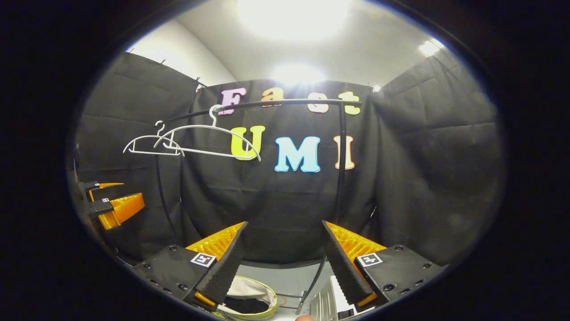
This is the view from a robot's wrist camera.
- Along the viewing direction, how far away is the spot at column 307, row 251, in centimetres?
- approximately 95.9 cm
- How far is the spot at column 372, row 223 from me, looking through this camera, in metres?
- approximately 0.874 m
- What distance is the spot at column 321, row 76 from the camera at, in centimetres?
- approximately 243.2 cm
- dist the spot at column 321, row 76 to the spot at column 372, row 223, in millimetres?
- approximately 3070 mm
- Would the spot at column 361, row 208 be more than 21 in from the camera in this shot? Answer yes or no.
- yes
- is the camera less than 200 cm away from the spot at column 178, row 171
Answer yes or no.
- yes
